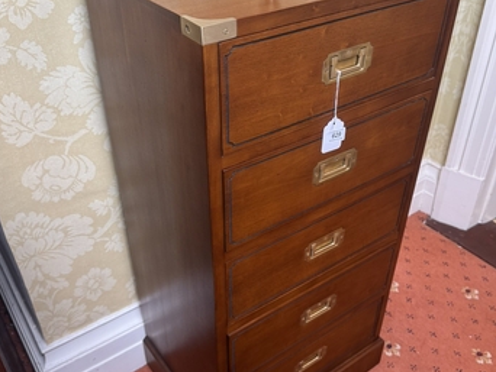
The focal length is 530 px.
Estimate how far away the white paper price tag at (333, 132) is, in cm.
93.6
